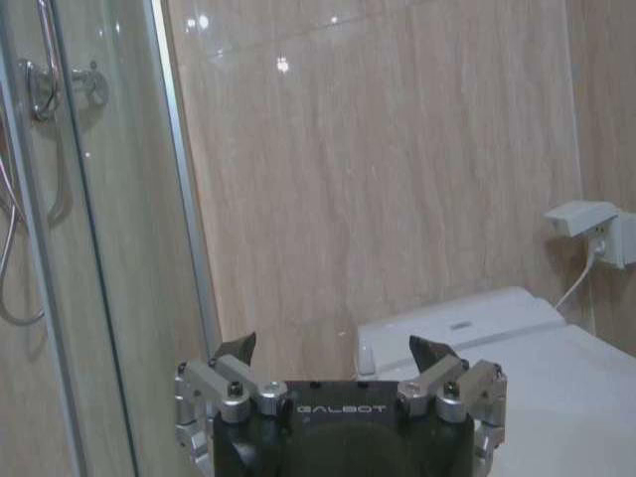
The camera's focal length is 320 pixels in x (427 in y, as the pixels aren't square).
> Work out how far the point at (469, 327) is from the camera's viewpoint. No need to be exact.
63 centimetres from the camera.
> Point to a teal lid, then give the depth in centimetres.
No teal lid in view, so I can't say.
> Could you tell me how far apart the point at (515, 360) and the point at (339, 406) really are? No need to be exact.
The distance is about 52 centimetres.
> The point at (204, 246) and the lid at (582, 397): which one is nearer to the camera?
The lid at (582, 397) is the nearer one.
